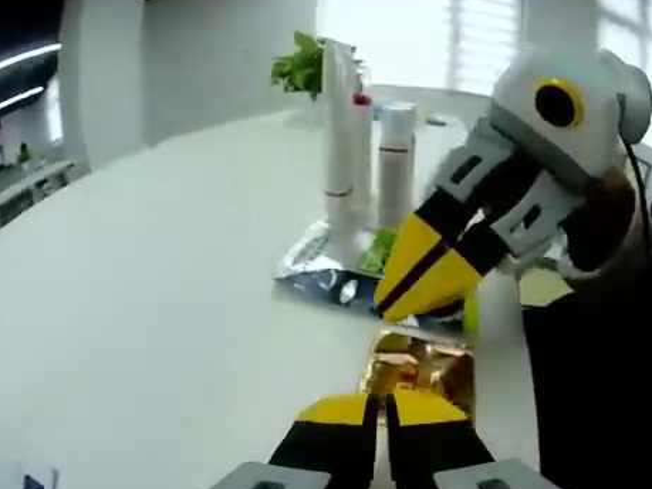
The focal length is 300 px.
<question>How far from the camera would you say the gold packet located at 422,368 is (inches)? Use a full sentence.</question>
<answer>The camera is separated from the gold packet located at 422,368 by 6.0 in.</answer>
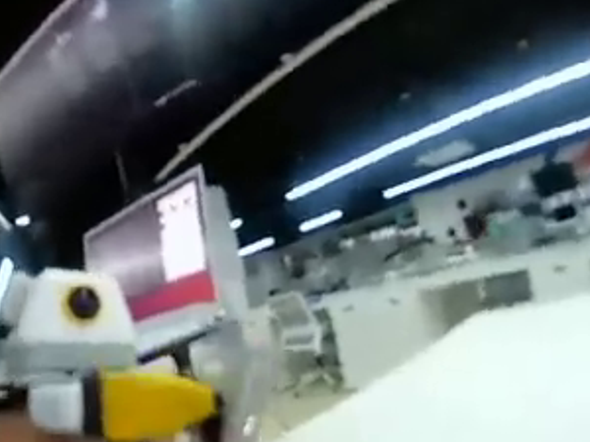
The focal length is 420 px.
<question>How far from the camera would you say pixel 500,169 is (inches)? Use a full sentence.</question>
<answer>The camera is separated from pixel 500,169 by 176.6 in.</answer>
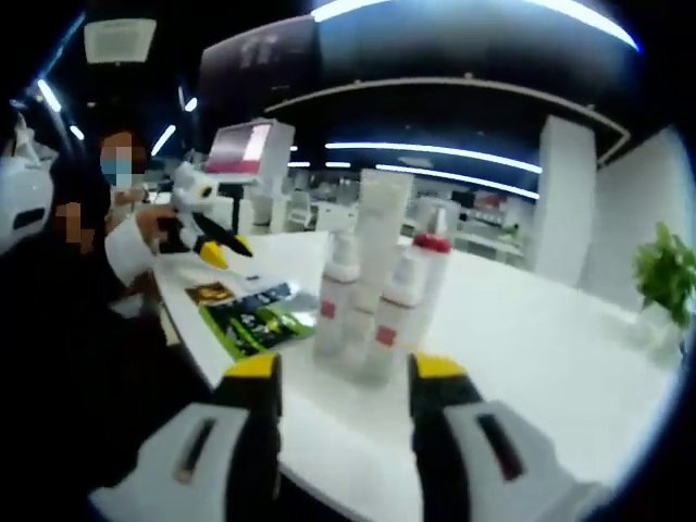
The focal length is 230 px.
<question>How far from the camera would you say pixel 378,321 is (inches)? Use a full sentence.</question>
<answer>The camera is separated from pixel 378,321 by 6.8 in.</answer>
